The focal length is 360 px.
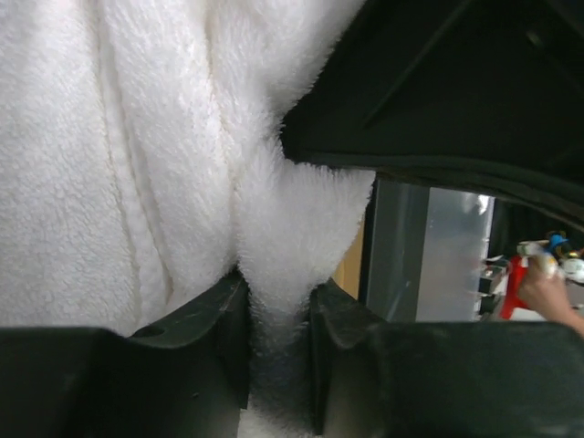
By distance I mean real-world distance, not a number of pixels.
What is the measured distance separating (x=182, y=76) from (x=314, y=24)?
4.0 centimetres

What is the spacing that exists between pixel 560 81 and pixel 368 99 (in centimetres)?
4.4

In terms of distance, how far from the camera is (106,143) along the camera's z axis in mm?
106

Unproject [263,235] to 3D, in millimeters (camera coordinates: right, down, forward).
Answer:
(-10, 4, 112)

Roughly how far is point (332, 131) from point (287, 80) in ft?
0.06

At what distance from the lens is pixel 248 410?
121mm

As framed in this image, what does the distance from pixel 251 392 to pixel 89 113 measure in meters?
0.10

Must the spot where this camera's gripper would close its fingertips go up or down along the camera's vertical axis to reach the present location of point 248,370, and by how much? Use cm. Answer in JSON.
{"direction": "down", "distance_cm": 3.3}

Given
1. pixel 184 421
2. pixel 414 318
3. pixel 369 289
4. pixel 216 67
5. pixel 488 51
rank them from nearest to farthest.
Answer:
pixel 184 421
pixel 488 51
pixel 216 67
pixel 369 289
pixel 414 318

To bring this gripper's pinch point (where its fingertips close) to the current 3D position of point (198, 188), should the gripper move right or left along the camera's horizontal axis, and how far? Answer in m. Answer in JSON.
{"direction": "left", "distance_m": 0.024}

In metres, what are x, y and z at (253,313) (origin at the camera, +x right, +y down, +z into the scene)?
(-0.013, 0.029, 0.116)

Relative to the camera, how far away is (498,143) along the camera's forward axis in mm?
79

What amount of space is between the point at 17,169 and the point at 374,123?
3.83 inches

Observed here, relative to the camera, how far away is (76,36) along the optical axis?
9.6cm

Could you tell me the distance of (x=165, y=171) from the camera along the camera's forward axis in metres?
0.11

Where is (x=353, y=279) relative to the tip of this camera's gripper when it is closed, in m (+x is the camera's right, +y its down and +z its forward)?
(0.051, 0.026, 0.122)

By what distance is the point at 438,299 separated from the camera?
48.0 cm

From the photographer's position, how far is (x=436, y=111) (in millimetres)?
91

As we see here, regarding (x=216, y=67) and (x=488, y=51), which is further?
(x=216, y=67)

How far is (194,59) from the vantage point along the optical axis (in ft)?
0.34

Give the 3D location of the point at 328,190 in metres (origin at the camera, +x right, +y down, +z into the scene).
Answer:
(0.011, -0.011, 0.117)

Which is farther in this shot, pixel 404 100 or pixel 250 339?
pixel 250 339

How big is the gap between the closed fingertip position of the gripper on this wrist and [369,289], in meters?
0.17

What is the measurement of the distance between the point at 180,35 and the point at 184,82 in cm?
1.3

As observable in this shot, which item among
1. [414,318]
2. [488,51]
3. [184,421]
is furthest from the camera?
[414,318]

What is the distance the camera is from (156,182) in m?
0.11

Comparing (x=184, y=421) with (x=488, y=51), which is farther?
(x=488, y=51)
